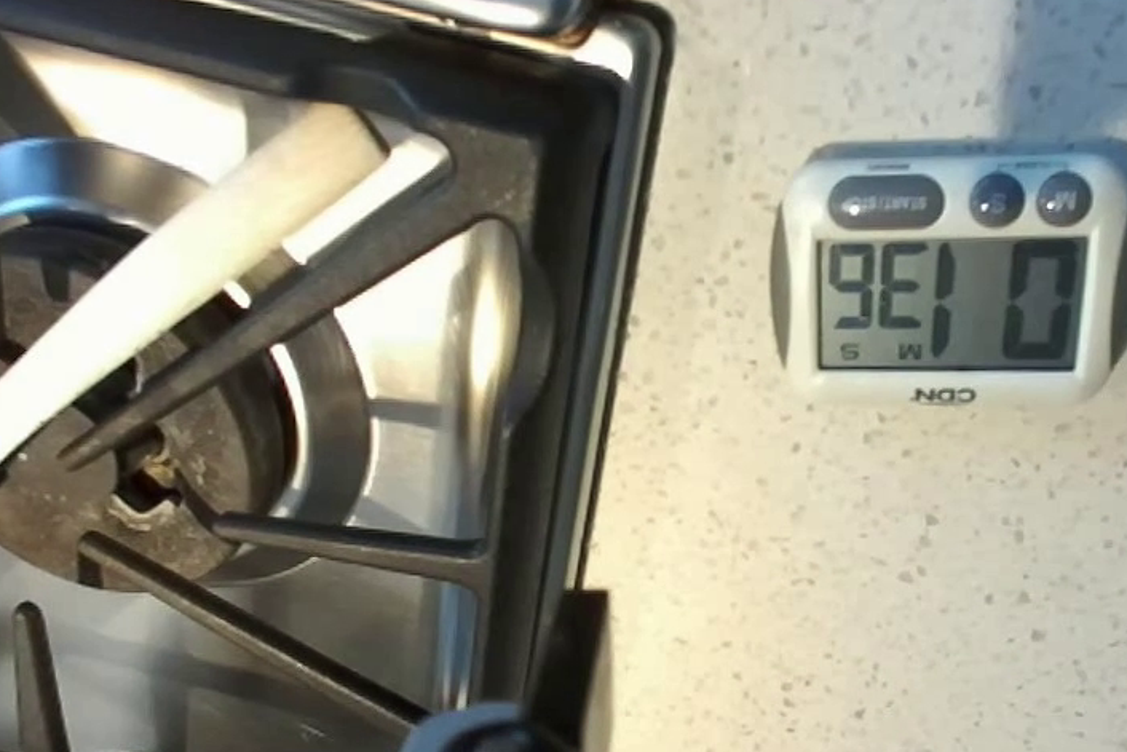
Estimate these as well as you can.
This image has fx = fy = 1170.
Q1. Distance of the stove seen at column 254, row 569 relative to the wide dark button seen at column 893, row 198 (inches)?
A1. approx. 9.5in

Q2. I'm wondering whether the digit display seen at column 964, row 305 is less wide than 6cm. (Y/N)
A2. Y

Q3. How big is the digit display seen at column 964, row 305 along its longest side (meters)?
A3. approx. 0.060m

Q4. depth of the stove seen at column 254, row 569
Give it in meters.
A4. approx. 0.383m

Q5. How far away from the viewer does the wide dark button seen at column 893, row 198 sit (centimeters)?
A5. approx. 26.6cm

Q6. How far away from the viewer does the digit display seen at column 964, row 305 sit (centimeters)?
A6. approx. 27.6cm

